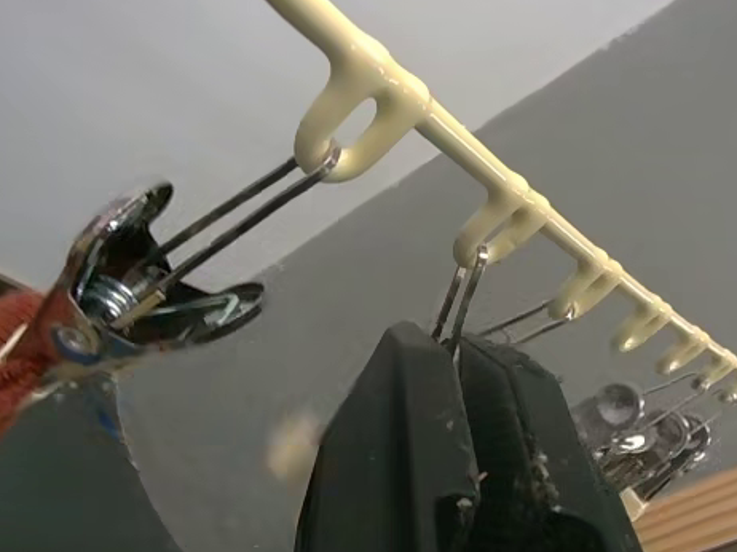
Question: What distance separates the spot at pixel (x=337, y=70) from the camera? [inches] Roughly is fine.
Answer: 4in or so.

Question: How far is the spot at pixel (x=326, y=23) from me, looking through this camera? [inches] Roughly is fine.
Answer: Somewhere near 4in.

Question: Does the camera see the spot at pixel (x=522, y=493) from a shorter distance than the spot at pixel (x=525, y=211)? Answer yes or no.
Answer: Yes

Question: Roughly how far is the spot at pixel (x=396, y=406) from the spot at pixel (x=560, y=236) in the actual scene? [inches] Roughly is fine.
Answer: Roughly 4in in a straight line.

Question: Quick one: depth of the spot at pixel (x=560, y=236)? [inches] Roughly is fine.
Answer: Approximately 6in.

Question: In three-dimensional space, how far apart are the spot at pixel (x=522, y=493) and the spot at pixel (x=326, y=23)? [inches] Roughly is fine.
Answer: Approximately 3in.

